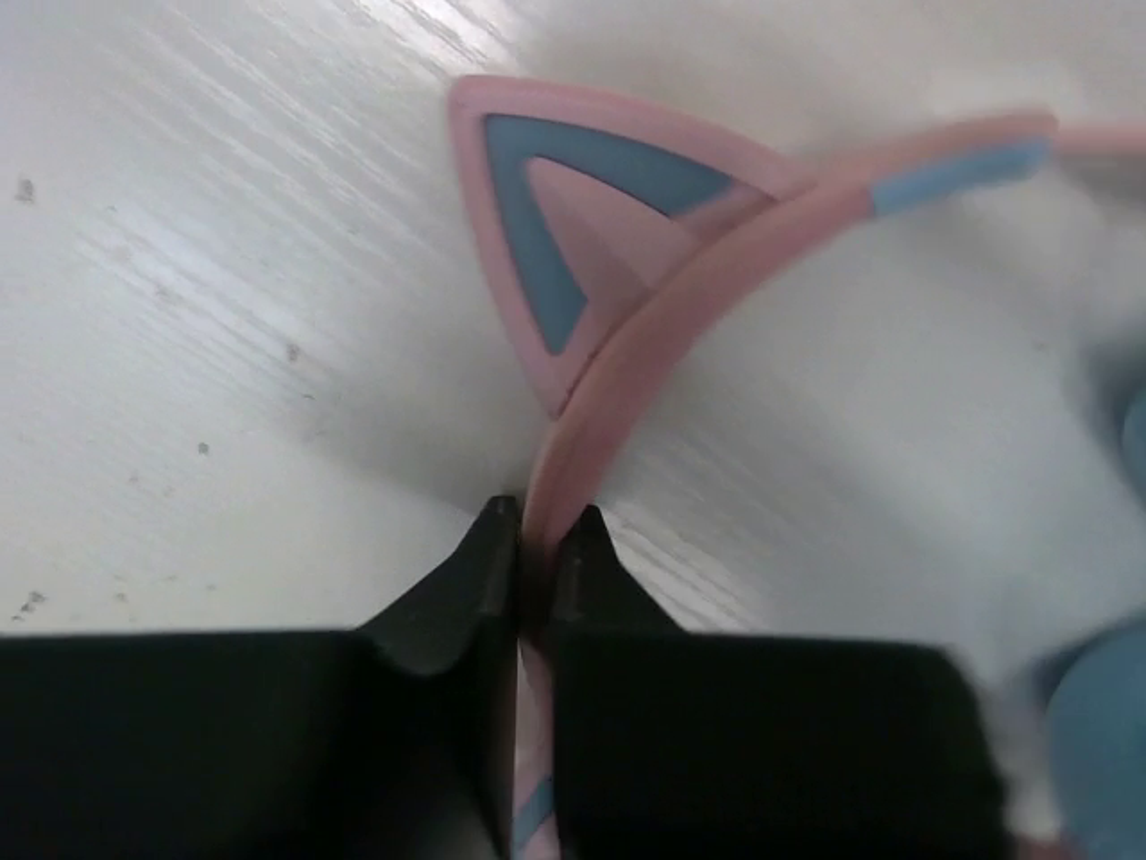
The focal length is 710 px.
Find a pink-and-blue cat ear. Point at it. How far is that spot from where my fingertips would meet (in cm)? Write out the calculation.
Where the fingertips would meet: at (544, 515), depth ≈ 14.9 cm
Pink-and-blue cat ear: at (595, 189), depth ≈ 10.3 cm
Ahead = object depth - fingertip depth = 10.3 - 14.9 = -4.6 cm
Right of the fingertips ≈ 0.9 cm
Down from the fingertips ≈ -5.3 cm
Distance = √(ahead² + right² + down²) = √((-4.6)² + 0.9² + (-5.3)²) = 7.1 cm
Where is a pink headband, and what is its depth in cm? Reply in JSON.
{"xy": [627, 215], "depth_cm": 10.3}
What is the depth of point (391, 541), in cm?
14.9
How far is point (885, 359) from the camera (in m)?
0.137
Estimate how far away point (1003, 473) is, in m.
0.149
